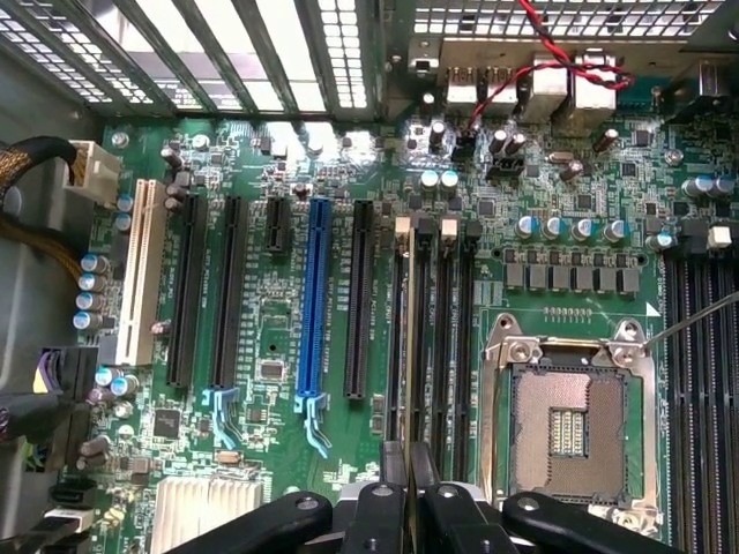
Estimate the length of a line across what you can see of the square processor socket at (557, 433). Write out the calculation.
Real span ≈ 4.7 cm
Edges: (514, 433), (621, 435)
Span in pixels = √((621 − 514)² + (435 − 433)²) = 107 px
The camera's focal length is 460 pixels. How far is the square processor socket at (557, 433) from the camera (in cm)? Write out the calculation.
Depth = focal length × real span ÷ span in pixels = 460 × 4.7 ÷ 107 = 20.2 cm
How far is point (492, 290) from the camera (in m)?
0.212
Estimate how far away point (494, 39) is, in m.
0.188
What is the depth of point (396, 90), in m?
0.223
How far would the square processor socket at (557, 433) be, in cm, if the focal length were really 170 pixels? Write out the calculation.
Depth = focal length × real span ÷ span in pixels = 170 × 4.7 ÷ 107 = 7.5 cm
